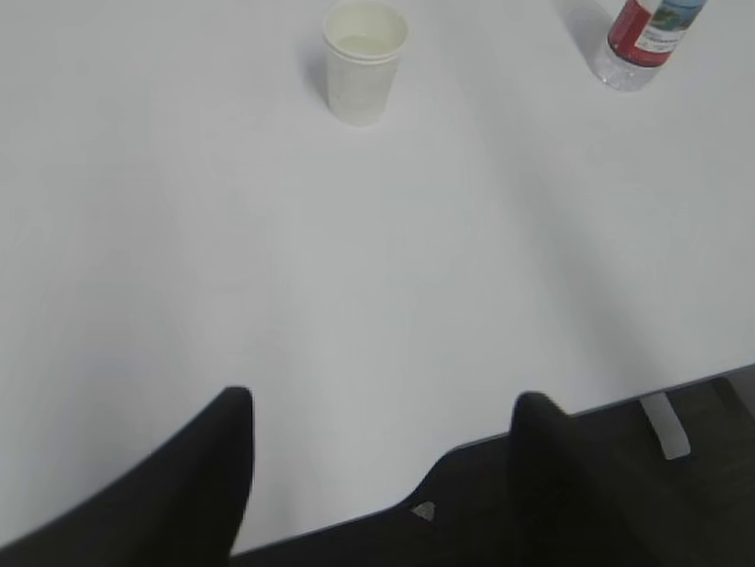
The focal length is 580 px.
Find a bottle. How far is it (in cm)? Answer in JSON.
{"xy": [649, 30], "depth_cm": 52.6}
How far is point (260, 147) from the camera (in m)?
0.493
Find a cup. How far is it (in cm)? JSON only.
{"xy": [366, 32], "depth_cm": 49.7}
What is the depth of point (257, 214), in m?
0.457
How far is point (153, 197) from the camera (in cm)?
45.4
